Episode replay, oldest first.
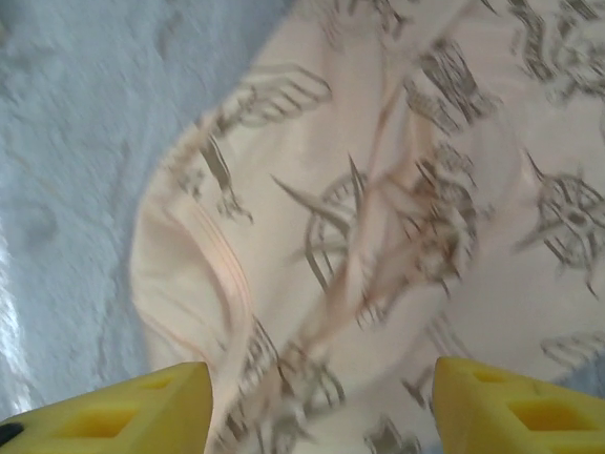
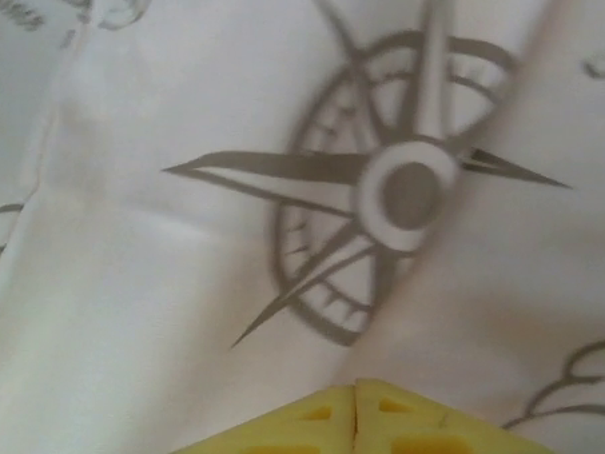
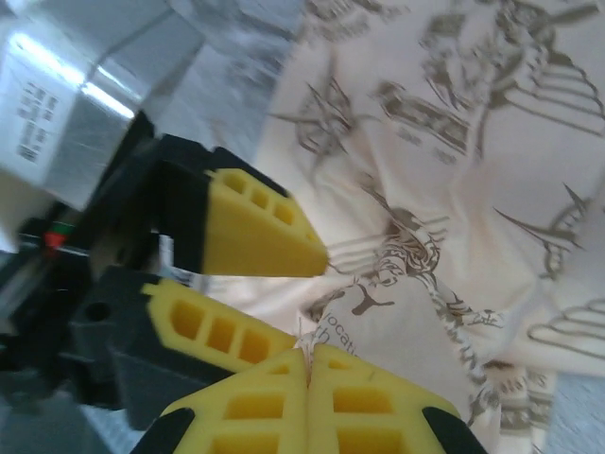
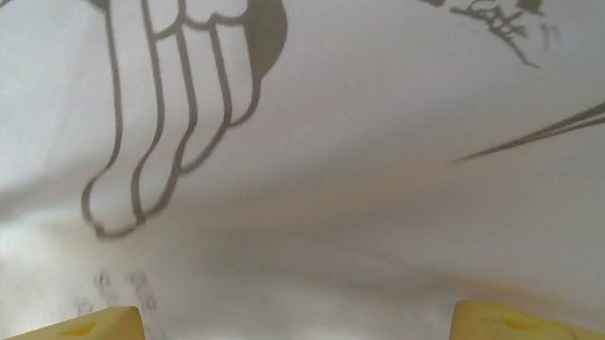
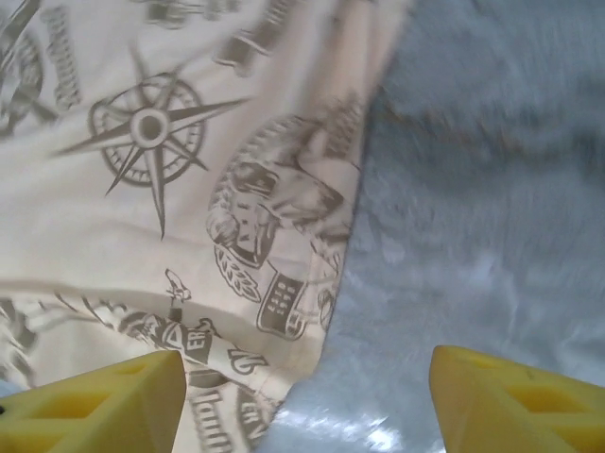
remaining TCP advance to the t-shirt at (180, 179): 141 mm
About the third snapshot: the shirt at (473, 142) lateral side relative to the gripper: right
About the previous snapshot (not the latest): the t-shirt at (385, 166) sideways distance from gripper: right: 18 mm
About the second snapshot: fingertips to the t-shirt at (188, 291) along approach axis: 38 mm
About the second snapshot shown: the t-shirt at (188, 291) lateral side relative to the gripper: left
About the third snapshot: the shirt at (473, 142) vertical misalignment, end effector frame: up: 17 mm
